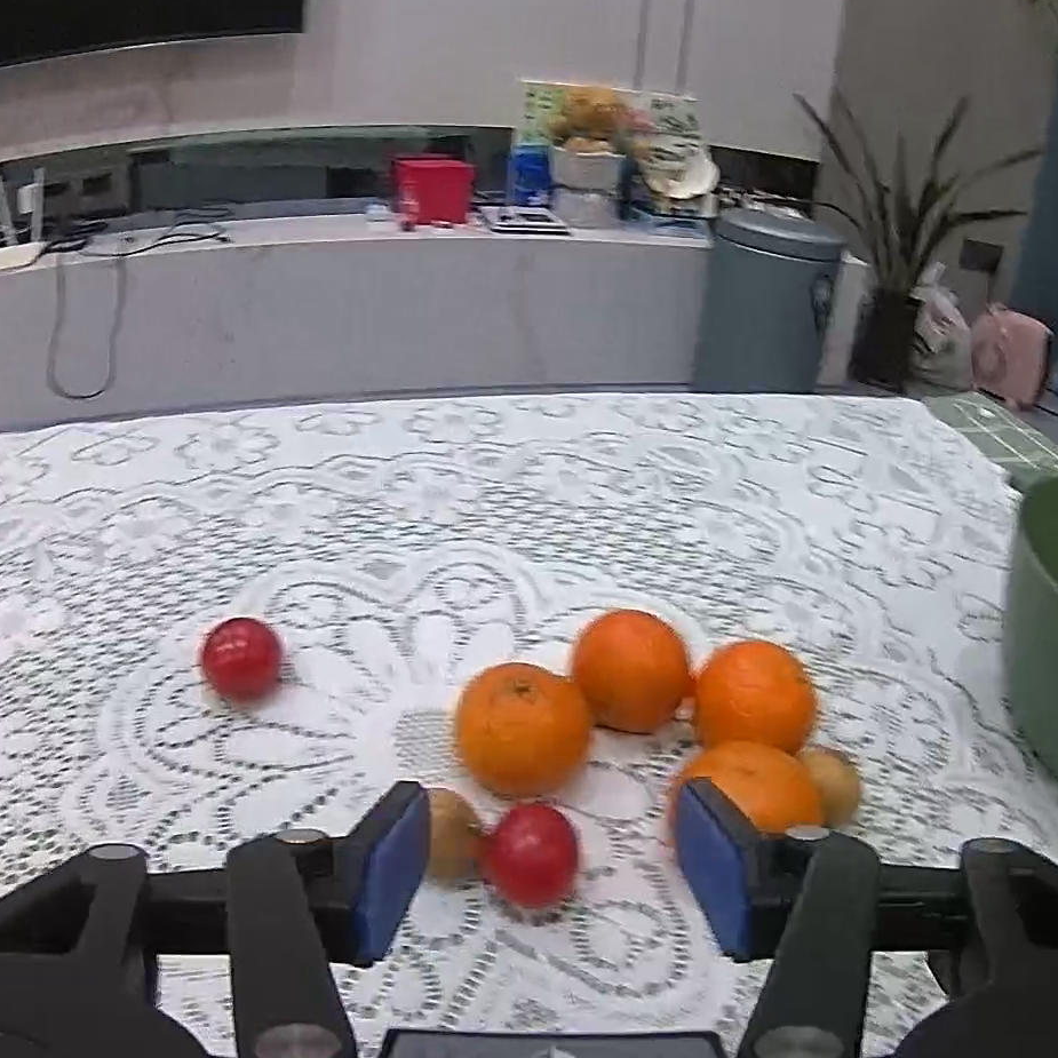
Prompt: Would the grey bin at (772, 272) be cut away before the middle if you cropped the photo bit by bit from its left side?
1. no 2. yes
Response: 1.

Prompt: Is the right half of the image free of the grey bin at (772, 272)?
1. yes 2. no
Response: 2.

